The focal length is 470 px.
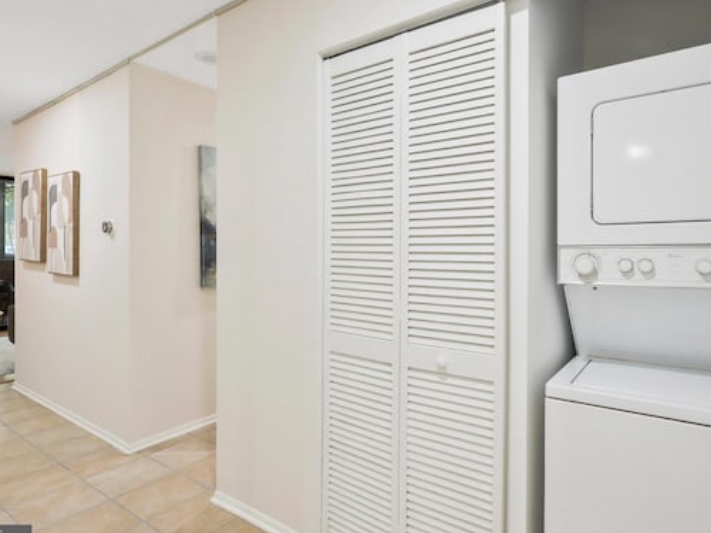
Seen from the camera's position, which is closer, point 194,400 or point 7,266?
point 194,400

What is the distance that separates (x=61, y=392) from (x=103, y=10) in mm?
2982

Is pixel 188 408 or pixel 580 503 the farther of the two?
pixel 188 408

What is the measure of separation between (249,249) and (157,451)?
176 centimetres

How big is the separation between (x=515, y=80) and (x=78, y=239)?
3417mm

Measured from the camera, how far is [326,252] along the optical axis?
1956 millimetres

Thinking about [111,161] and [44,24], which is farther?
[111,161]

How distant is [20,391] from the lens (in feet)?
15.1

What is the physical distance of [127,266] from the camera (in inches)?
123

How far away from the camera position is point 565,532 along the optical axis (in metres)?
1.34

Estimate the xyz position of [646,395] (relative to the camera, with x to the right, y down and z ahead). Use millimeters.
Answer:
(794, 353, 1227)

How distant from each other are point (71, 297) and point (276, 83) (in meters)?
2.69

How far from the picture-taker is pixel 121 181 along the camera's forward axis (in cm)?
318

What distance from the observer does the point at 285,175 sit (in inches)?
84.0

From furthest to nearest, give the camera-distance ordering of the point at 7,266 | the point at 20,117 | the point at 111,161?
the point at 7,266 > the point at 20,117 > the point at 111,161

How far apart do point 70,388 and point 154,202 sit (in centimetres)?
176

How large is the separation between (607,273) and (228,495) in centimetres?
214

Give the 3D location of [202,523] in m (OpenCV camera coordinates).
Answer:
(-0.74, 1.25, 2.37)

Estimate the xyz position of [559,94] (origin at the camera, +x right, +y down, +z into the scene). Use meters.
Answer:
(0.66, -0.56, 1.45)

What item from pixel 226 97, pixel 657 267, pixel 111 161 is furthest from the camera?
pixel 111 161

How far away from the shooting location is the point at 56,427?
12.2 ft

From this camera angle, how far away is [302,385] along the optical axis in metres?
2.08
